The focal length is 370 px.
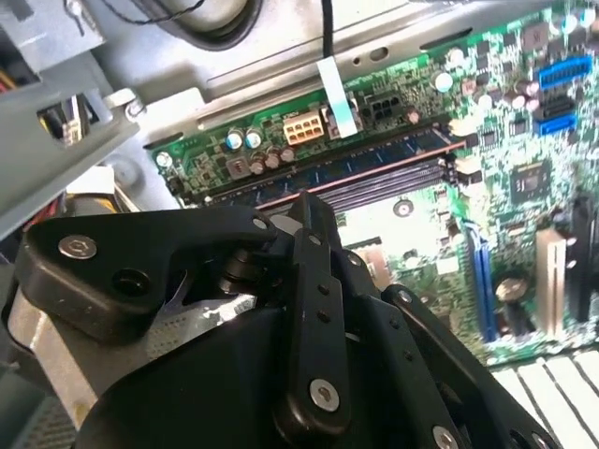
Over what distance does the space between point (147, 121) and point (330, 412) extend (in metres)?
0.183

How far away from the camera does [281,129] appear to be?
0.193 metres

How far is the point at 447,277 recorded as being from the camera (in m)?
0.245

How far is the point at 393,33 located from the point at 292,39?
0.050 meters

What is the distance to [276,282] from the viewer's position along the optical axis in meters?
0.108

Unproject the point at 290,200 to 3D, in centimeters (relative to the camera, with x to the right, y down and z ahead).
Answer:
(-0.4, -1.1, 17.6)

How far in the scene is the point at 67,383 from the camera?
6.2 centimetres

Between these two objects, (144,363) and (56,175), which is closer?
(144,363)

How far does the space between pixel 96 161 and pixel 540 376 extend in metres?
0.326

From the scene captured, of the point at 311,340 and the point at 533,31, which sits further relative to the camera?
the point at 533,31

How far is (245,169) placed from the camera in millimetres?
198

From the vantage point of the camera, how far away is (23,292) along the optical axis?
0.066 meters

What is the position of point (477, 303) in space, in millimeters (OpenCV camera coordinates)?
(122, 55, 252)

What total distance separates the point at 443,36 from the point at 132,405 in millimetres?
198

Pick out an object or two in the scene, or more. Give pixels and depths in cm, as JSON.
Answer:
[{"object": "ram", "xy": [374, 167], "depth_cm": 17.0}]

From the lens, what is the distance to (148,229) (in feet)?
0.277

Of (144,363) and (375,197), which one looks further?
(375,197)

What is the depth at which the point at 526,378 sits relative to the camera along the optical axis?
27.8 cm
